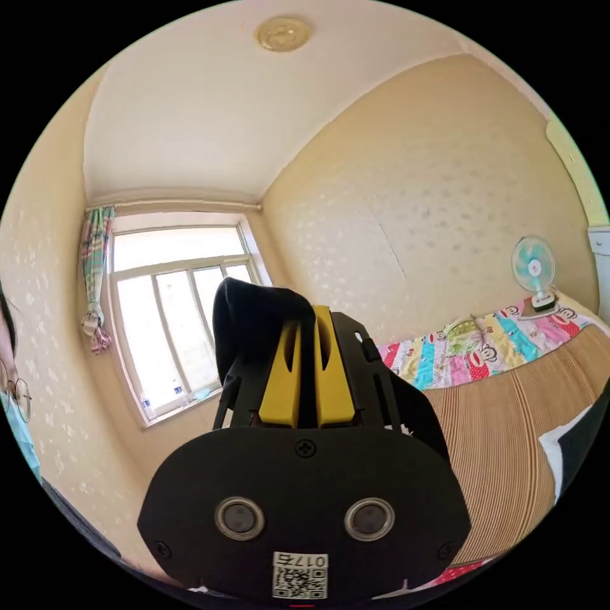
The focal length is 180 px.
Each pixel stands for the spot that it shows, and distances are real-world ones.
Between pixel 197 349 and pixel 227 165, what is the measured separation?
215.6 cm

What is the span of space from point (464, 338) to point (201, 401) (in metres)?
2.13

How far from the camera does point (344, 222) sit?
5.582 ft

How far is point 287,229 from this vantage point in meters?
2.22

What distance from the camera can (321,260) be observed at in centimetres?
200.8

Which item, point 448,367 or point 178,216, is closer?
point 448,367

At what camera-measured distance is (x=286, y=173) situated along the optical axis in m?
1.98

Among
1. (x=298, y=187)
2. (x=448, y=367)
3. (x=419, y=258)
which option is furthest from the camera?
(x=298, y=187)

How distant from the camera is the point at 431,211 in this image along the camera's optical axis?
3.704ft

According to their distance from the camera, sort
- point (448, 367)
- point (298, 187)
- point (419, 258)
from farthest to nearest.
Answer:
1. point (298, 187)
2. point (419, 258)
3. point (448, 367)

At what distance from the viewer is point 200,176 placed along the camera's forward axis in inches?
62.28

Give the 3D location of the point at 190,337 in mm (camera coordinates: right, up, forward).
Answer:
(-1153, -268, 1583)

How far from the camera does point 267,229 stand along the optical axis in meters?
2.45

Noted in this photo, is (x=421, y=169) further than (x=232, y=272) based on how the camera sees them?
No

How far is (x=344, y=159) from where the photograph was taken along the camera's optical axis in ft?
4.78

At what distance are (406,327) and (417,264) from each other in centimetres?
59.5

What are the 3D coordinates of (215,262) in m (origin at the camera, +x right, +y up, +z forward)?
(-1.127, 0.607, 2.031)

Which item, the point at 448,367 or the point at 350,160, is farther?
the point at 350,160

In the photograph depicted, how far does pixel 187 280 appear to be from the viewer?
5.745 ft

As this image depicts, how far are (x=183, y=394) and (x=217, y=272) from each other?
145.0 centimetres

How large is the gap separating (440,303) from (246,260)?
234.9cm

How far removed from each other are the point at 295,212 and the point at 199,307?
5.311 feet

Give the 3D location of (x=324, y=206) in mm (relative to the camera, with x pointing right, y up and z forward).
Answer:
(220, 1166, 1794)
